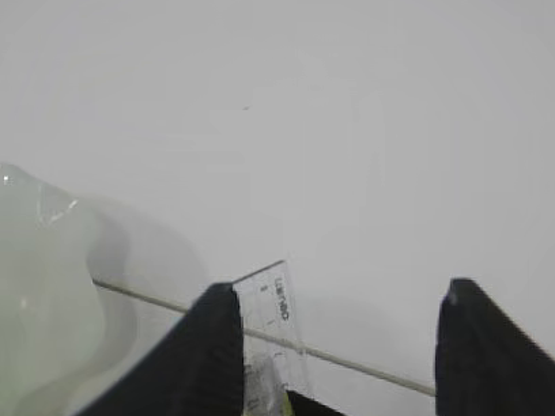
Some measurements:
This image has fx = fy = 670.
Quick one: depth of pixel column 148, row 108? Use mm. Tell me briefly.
From where the picture was taken, pixel column 148, row 108 is about 487 mm away.
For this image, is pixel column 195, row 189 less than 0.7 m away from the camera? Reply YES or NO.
YES
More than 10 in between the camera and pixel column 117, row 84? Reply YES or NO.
YES
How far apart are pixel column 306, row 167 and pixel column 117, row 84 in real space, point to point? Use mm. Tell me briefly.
The distance of pixel column 306, row 167 from pixel column 117, row 84 is about 176 mm.
